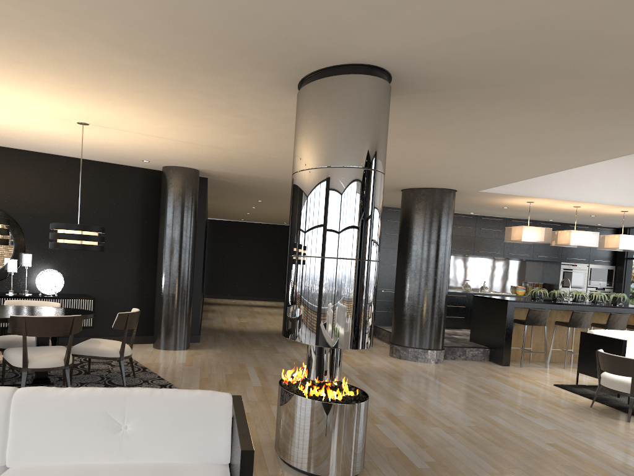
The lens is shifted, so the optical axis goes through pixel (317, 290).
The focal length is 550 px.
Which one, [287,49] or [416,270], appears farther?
[416,270]

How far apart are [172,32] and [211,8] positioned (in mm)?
450

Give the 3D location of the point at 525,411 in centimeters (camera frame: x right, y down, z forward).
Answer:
(225, 131, 590)

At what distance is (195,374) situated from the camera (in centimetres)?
665

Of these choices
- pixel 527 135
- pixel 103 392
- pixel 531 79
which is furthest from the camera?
pixel 527 135

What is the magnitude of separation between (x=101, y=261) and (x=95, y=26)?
546cm

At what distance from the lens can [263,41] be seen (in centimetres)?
325

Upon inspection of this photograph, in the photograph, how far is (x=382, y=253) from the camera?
11.5 metres

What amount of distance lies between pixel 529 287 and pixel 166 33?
11.4 m

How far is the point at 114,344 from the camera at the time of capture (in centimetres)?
586

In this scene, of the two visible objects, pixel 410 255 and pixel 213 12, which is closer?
pixel 213 12

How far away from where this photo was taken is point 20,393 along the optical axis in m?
2.42

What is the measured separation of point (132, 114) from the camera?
521 centimetres

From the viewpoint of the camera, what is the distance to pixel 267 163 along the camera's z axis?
731 centimetres

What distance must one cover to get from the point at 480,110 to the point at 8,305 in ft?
16.8

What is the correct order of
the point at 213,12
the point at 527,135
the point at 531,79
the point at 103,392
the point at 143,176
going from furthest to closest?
the point at 143,176, the point at 527,135, the point at 531,79, the point at 213,12, the point at 103,392

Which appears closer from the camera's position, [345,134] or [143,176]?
[345,134]

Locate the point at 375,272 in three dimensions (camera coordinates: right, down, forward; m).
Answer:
(0.40, -0.12, 3.69)

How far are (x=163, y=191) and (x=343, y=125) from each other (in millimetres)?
5255

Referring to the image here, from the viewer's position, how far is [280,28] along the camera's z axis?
306cm

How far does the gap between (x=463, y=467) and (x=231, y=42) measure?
11.0ft

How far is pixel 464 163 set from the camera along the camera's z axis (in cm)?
648

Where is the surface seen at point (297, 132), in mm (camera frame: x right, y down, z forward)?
(-139, -1123, 3901)
